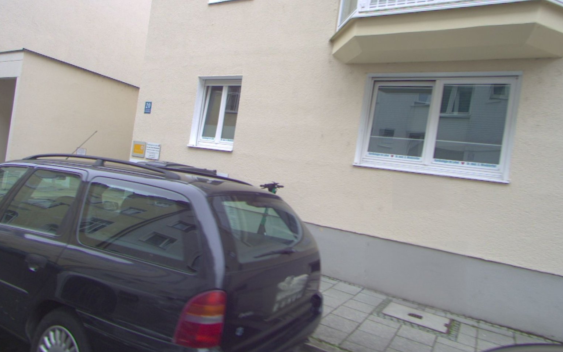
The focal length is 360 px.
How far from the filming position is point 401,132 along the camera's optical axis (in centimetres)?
549

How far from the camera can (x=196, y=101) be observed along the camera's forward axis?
23.5ft

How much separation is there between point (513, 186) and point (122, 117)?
12824mm

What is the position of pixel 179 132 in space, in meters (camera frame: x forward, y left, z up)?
(7.33, 2.09, 0.85)

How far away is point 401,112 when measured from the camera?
553 centimetres

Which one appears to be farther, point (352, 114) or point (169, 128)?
point (169, 128)

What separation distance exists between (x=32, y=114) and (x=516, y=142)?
40.9 ft

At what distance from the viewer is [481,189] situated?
4.72 metres

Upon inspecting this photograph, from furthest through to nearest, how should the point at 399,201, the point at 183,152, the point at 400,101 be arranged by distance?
1. the point at 183,152
2. the point at 400,101
3. the point at 399,201

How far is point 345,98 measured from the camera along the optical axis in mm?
5628

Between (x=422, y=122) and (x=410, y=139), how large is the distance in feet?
0.94

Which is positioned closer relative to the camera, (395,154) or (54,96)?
(395,154)

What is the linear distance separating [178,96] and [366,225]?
4.55m

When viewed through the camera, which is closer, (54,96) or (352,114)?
(352,114)

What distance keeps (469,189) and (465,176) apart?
17 centimetres

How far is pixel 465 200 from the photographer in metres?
4.80

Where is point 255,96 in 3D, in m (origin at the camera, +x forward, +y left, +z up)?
(6.49, 0.47, 1.38)

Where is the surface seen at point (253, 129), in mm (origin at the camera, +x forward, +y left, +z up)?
(6465, 499, 794)

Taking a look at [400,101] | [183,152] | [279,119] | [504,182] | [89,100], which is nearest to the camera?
[504,182]

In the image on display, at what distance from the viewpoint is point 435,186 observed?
16.3 ft

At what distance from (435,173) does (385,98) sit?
137 cm

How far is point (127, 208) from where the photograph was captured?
332cm

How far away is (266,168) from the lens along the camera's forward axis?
6.28 metres
